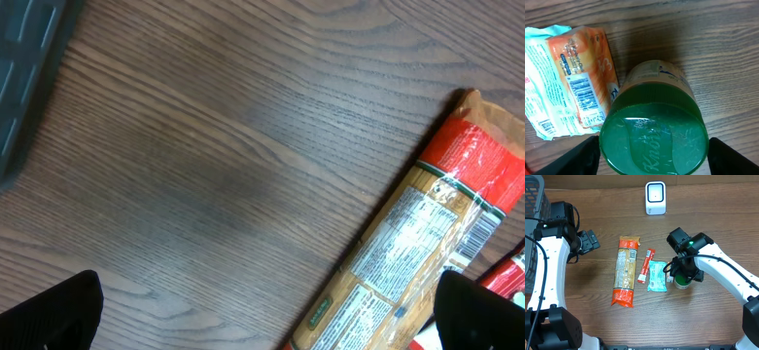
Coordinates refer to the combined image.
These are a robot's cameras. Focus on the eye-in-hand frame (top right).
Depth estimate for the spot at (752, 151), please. roughly 19.3 cm
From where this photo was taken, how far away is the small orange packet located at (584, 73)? roughly 11.3 cm
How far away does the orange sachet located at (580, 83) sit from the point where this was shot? roughly 11.5 cm
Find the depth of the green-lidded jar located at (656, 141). roughly 8.7 cm
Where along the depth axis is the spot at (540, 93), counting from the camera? roughly 15.9 cm
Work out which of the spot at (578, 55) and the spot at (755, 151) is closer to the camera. the spot at (578, 55)
